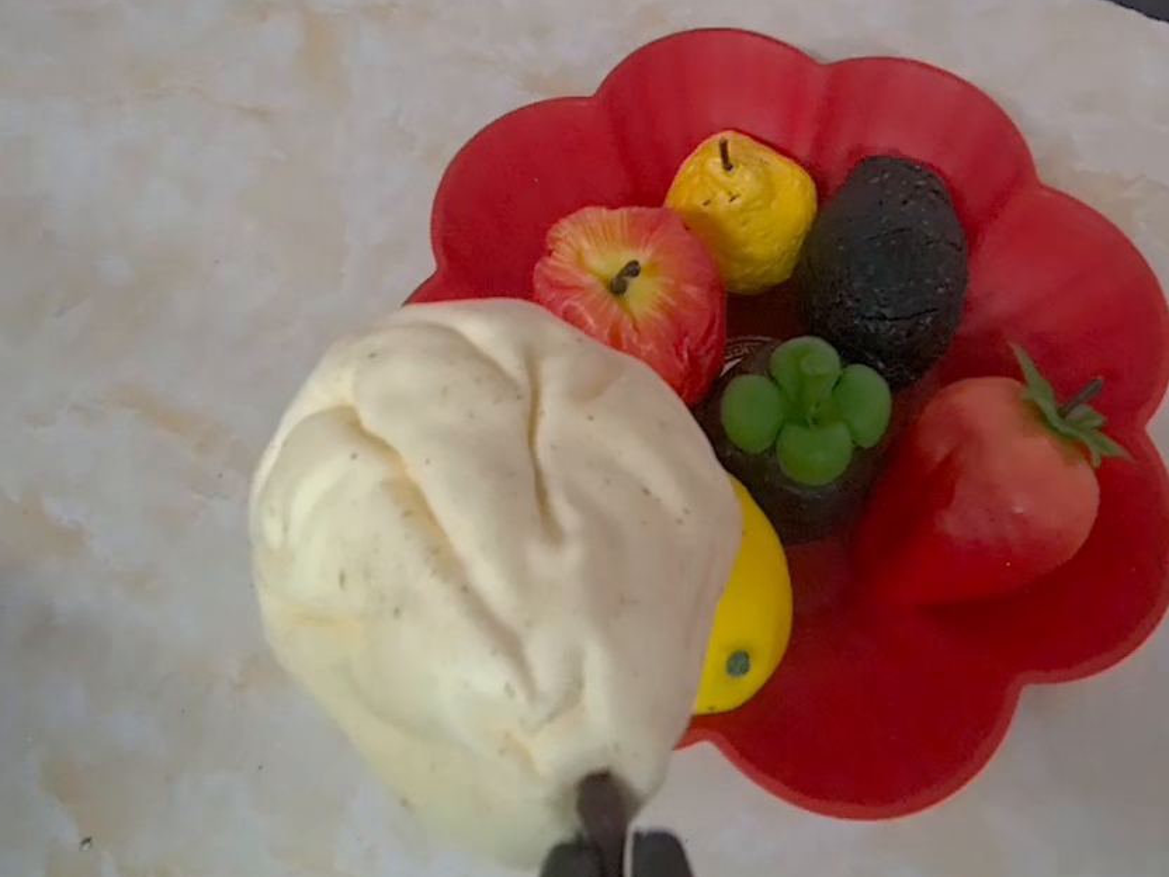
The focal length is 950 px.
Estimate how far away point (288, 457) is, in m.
0.108
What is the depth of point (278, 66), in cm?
41.9
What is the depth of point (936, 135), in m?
0.350
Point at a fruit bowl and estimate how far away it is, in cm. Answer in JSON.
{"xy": [871, 727], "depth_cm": 26.8}
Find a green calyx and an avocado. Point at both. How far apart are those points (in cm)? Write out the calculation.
Green calyx: pixel (815, 411), depth: about 28.2 cm
Avocado: pixel (881, 270), depth: about 30.7 cm
Gap across the image: about 4.9 cm
Depth gap = 30.7 - 28.2 = 2.5 cm
Total distance = sqrt(gap across the image^2 + depth gap^2) = sqrt(4.9^2 + 2.5^2) = 5.5 cm
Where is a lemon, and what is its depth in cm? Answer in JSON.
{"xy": [750, 633], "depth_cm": 23.9}
